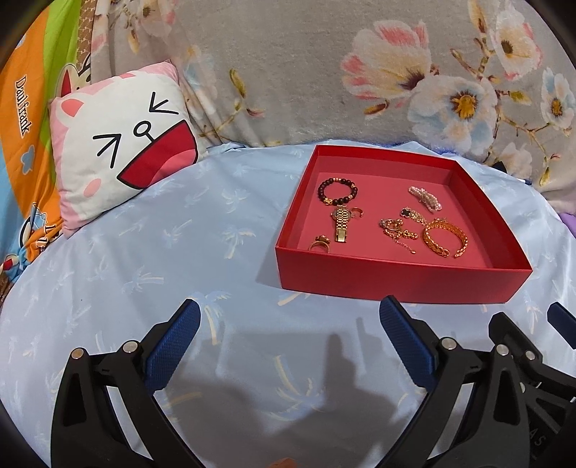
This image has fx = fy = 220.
Please estimate how far the cat-face pillow @ column 122, row 140 lies from the gold watch @ column 340, row 223.
=> about 0.404 m
Please estimate how far the point at column 399, row 73 lies from the pearl clip @ column 427, row 198.
=> about 0.256 m
Please estimate how far the shallow red box @ column 396, row 279 lies from the grey floral blanket @ column 288, row 72.
=> about 0.415 m
